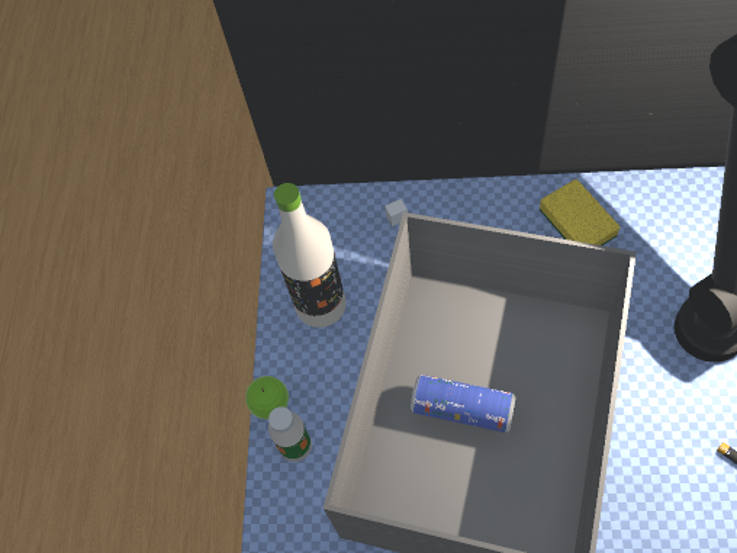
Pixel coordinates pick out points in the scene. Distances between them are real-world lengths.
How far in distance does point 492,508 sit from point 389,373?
232 mm

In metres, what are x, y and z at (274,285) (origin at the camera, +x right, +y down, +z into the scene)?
(-0.142, 0.013, 1.313)

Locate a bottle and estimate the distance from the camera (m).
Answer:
[289, 434], 1.102 m

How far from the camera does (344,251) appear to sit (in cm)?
133.0

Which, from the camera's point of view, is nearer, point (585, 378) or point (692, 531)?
point (692, 531)

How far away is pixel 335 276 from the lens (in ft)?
3.89

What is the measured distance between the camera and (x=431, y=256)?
4.037 feet

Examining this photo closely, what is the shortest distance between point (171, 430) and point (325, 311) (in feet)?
3.61

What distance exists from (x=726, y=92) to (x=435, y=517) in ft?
2.04

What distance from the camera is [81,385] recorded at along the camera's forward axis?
2263 mm

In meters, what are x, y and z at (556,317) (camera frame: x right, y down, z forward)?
(0.268, 0.058, 1.247)

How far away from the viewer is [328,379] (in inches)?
48.65

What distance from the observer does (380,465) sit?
1.17 metres

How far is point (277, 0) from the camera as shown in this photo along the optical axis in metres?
1.14

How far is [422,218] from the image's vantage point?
1.15 meters

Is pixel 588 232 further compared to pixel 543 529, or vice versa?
pixel 588 232

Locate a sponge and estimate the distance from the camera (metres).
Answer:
(578,215), 1.291 metres

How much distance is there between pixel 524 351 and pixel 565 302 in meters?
0.10

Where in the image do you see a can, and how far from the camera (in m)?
(463, 402), 1.146 m

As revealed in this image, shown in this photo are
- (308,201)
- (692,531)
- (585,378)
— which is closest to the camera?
(692,531)
